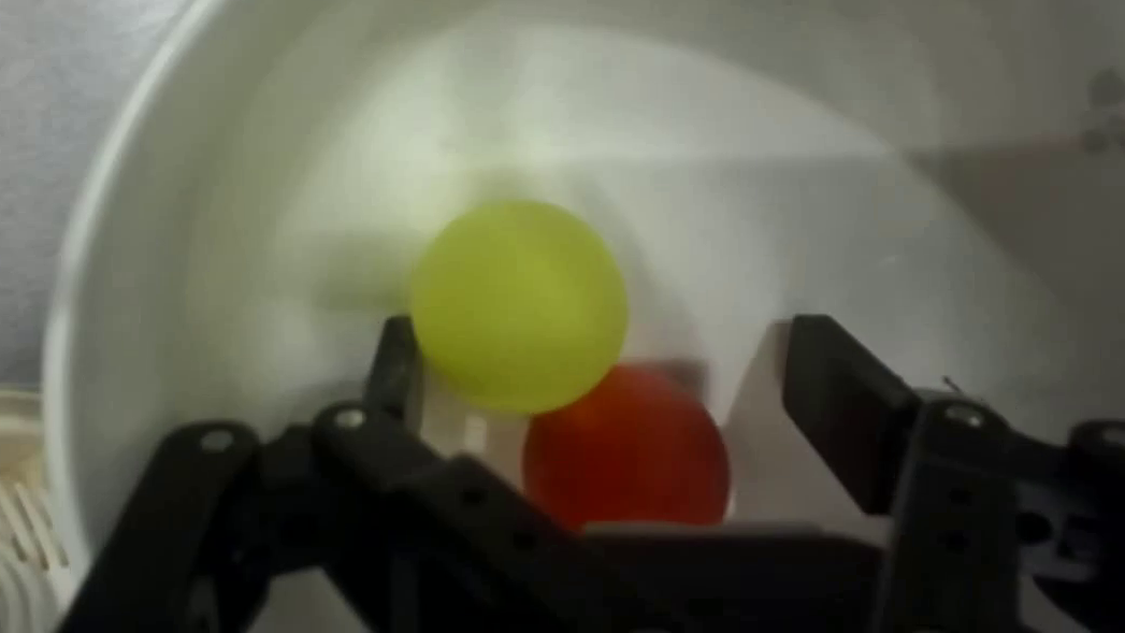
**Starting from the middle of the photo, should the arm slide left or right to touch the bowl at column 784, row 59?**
Right.

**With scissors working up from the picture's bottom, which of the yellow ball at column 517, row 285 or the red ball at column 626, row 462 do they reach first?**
The red ball.

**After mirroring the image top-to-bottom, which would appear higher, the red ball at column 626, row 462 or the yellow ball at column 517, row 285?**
The red ball.

